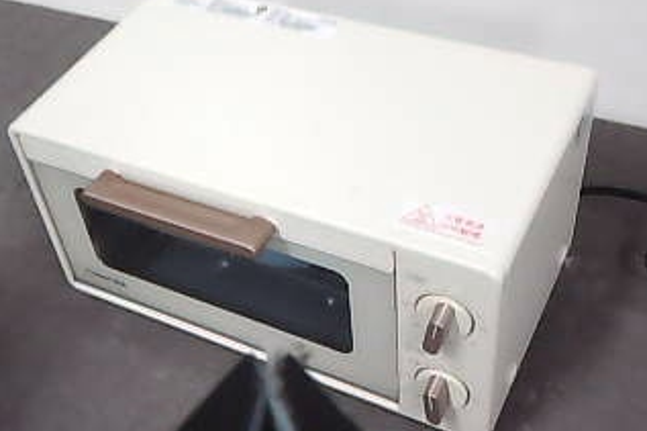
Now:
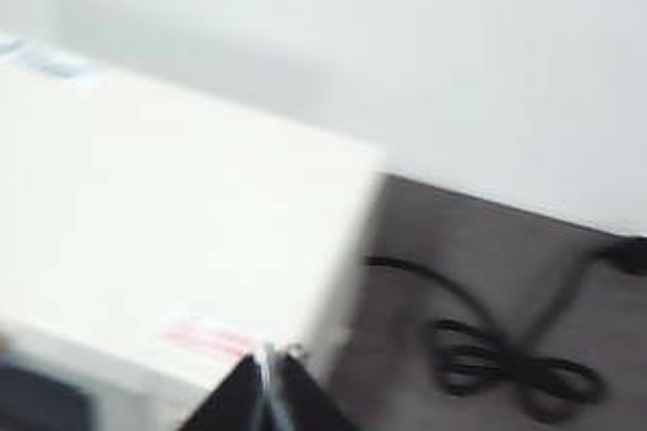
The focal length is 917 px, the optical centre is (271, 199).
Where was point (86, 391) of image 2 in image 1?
[340, 274]
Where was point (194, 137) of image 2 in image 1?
[423, 68]
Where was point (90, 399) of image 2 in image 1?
[343, 282]
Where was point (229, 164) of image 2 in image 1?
[455, 88]
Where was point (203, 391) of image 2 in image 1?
[440, 262]
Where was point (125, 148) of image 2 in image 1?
[364, 79]
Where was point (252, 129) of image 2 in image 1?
[474, 59]
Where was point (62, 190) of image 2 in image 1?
[313, 114]
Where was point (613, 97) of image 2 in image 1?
out of view
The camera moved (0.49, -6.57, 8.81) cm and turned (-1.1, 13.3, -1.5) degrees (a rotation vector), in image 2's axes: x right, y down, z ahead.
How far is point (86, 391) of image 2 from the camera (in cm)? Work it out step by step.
Match in image 1: (340, 274)
Lens distortion: small
Without the rotation = (340, 274) rotated by (1.1, -13.3, 1.5) degrees = (124, 256)
Disparity in y = 256 − 391 = -135 px
Pixels from centre = 256 − 199 = 57 px
Depth = (focal length × move down − pixels from centre × move ahead) / disparity = (917 × (-6.57) − 57 × 8.81) / (-135) = (-6024.69 − 502.17) / (-135) = -6526.86 / (-135) = 48.3 cm
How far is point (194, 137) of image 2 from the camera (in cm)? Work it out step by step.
Match in image 1: (423, 68)
Lens distortion: small
Without the rotation = (423, 68) rotated by (1.1, -13.3, 1.5) degrees = (212, 53)
Disparity in y = 53 − 137 = -84 px
Pixels from centre = 53 − 199 = -146 px
Depth = (focal length × move down − pixels from centre × move ahead) / disparity = (917 × (-6.57) − (-146) × 8.81) / (-84) = (-6024.69 − (-1286.26)) / (-84) = -4738.43 / (-84) = 56.4 cm
